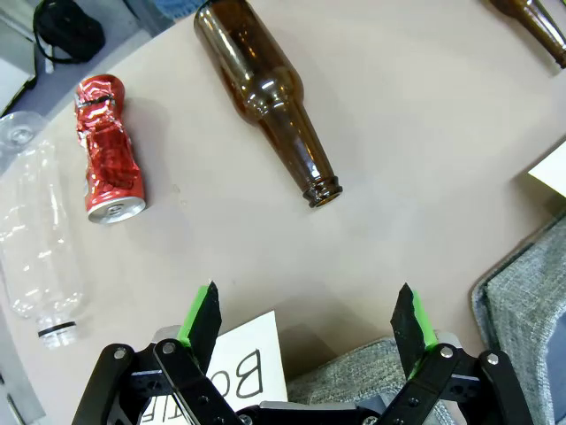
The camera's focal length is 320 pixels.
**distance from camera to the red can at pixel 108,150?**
0.239 m

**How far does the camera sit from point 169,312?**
0.271 m

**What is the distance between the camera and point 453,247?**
0.232 m

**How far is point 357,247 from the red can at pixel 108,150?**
0.226 m

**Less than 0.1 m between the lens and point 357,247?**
no

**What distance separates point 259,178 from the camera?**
0.264 m

